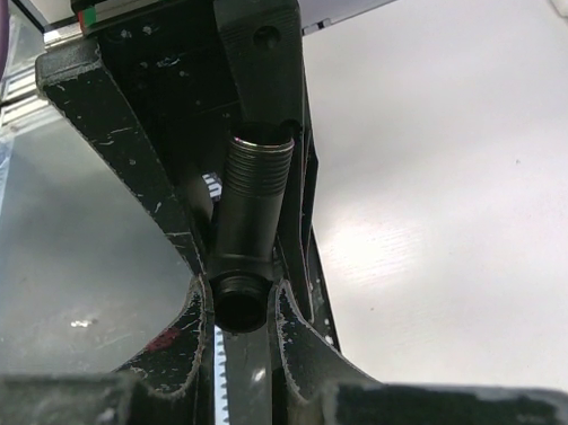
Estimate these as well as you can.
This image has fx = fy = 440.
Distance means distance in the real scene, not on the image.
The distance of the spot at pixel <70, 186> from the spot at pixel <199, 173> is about 0.556 m.
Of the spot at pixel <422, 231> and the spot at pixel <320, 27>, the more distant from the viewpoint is the spot at pixel <320, 27>.
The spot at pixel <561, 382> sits 0.364 m from the camera.
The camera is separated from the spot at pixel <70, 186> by 0.638 m.
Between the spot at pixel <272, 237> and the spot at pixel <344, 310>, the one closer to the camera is the spot at pixel <272, 237>.
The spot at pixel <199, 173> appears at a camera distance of 0.162 m.
